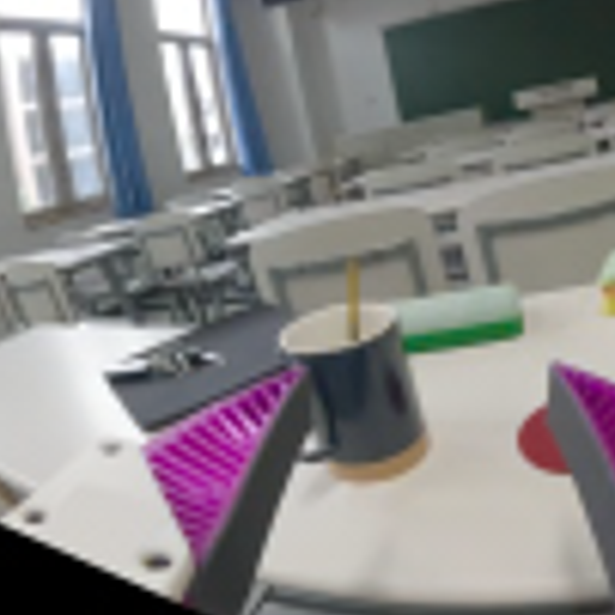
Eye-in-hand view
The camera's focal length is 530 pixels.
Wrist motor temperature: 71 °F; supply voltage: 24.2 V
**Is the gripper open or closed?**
The gripper is open, with its two fingers spread apart.

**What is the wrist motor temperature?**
71 °F

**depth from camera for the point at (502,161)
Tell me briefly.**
Roughly 1.96 meters.

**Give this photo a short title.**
Gripper at a classroom desk

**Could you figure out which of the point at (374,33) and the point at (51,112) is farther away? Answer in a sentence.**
The farther one is the point at (374,33).

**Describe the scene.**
A gripper with magenta ridged fingers reaches over a white desk holding a dark mug with a thin stick in it, a dark clipboard, a green and white object and a red round item. Behind it are rows of empty desks and chairs in a classroom. There are windows with blue curtains on the left and a dark green board at the front.

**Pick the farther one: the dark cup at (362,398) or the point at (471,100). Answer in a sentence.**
The point at (471,100) sits farther back.

